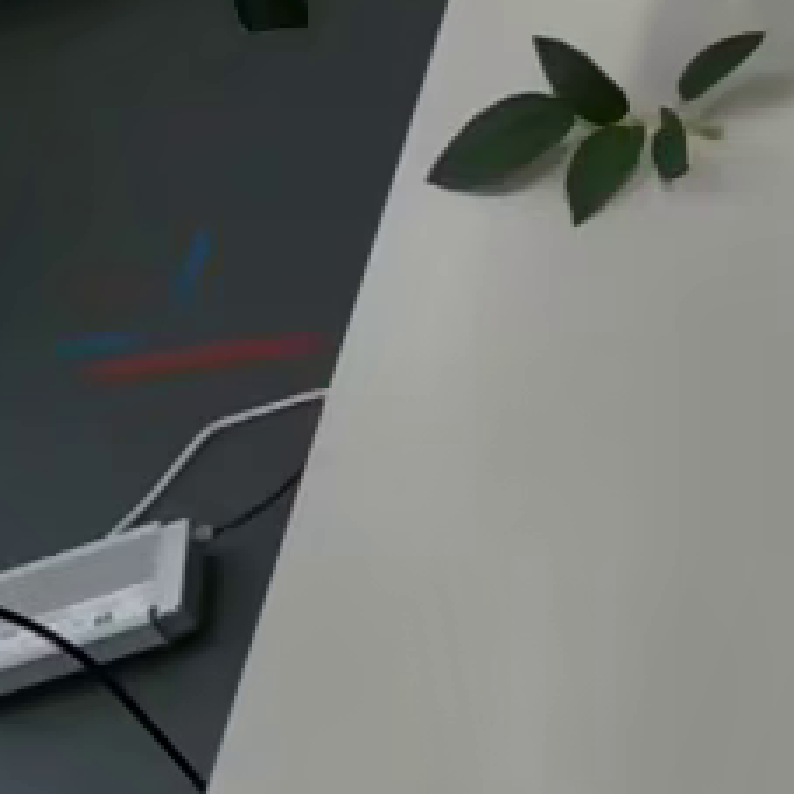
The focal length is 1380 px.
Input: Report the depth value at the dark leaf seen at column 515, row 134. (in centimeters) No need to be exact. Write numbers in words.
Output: Sixty-two centimetres.
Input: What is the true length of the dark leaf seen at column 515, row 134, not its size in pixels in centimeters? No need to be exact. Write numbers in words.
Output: Six centimetres.
